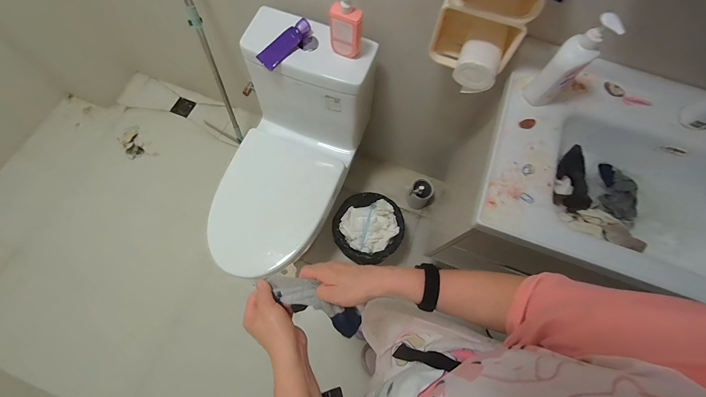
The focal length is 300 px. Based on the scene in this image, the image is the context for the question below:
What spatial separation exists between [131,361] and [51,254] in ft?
1.943

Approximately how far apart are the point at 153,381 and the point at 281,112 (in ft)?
4.366

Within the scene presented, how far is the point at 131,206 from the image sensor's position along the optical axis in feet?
4.802

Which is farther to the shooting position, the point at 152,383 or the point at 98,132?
the point at 98,132

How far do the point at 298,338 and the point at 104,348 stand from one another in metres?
1.396

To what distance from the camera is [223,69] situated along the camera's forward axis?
1.280 meters

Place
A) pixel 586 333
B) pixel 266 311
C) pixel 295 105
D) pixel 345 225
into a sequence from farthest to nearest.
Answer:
pixel 345 225
pixel 295 105
pixel 266 311
pixel 586 333

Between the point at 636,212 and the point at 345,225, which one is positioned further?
the point at 345,225

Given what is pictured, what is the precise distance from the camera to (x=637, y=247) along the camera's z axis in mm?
706

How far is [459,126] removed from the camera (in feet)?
3.750

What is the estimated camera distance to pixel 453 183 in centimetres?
137.7

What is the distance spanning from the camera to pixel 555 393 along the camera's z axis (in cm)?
23.5

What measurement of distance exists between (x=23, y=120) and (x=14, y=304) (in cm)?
111.5

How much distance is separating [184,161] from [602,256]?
1.690 m

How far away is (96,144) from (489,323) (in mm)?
1906

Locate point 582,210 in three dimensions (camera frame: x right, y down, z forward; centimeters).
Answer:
(53.7, 2.8, 70.0)

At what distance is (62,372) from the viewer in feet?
4.042

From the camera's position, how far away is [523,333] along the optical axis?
0.354 m

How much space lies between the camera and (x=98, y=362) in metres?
1.253

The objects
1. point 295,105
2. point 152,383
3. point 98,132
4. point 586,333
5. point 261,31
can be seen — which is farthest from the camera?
point 98,132

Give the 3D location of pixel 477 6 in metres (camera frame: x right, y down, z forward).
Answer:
(0.244, -0.375, 0.583)

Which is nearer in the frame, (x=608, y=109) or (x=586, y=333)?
(x=586, y=333)

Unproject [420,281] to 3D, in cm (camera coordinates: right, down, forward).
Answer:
(9.4, 11.6, 41.7)
